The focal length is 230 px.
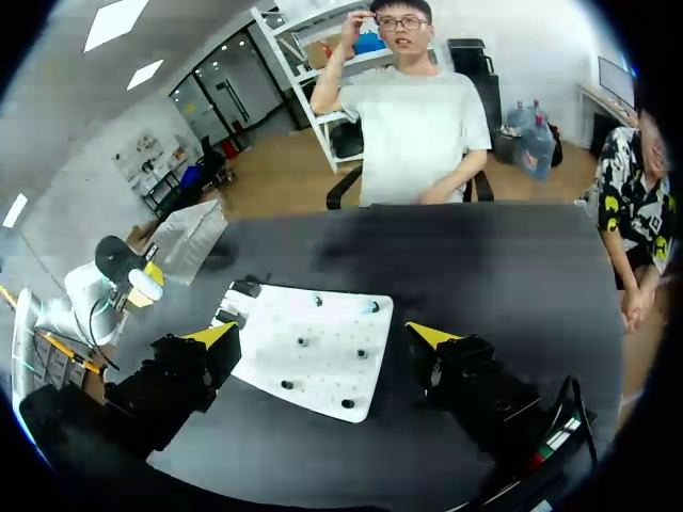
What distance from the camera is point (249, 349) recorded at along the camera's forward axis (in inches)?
11.63

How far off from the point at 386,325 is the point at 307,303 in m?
0.118

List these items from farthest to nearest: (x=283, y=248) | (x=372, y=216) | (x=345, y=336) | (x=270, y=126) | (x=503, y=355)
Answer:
1. (x=270, y=126)
2. (x=283, y=248)
3. (x=372, y=216)
4. (x=345, y=336)
5. (x=503, y=355)

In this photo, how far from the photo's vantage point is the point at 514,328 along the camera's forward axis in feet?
0.599

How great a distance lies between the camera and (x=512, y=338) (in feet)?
0.580

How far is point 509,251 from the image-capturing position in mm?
243

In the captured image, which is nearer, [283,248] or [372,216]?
[372,216]

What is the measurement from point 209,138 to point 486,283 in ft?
16.831

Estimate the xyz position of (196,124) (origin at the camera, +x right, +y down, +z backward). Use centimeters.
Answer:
(-279.0, -263.2, -363.1)

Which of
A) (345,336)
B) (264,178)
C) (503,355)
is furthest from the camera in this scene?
(264,178)

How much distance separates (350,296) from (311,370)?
111mm

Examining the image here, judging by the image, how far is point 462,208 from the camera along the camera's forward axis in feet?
1.065

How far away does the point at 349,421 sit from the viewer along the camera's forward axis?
192 mm

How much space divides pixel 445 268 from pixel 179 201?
2.571 meters

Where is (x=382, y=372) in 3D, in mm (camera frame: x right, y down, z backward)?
(59, 138, -219)

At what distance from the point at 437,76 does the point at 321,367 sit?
745 mm

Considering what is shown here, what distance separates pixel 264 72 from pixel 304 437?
4.347m

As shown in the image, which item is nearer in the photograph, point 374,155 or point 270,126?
point 374,155

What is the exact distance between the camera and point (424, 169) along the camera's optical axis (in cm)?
63.1

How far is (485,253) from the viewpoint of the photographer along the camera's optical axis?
26.0cm

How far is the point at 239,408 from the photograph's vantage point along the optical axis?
240 millimetres

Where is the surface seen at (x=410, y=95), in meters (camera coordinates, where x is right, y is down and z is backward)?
(0.233, -0.442, -0.510)

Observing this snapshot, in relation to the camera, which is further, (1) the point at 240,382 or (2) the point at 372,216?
(2) the point at 372,216
